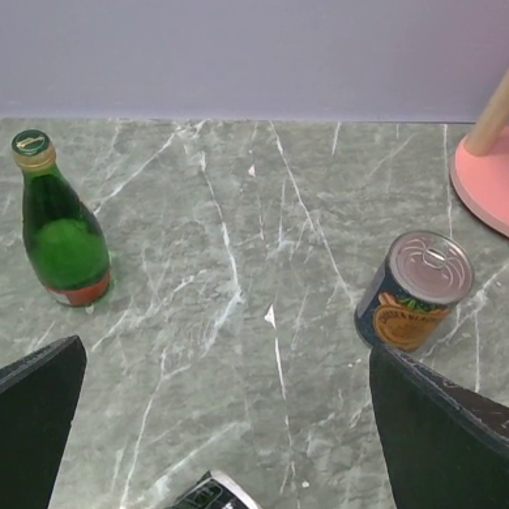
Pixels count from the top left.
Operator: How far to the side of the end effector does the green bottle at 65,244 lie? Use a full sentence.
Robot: The off-center distance of the green bottle at 65,244 from the gripper centerline is 5.7 inches to the left.
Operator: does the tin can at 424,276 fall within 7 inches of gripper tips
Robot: no
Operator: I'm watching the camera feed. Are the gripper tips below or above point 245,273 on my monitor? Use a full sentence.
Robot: In the picture, the gripper tips are below point 245,273.
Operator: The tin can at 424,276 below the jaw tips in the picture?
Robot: No.
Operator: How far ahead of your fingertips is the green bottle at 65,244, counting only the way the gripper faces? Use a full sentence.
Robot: Measured along the approach axis, the fingertips are short of the green bottle at 65,244 by 8.4 inches.
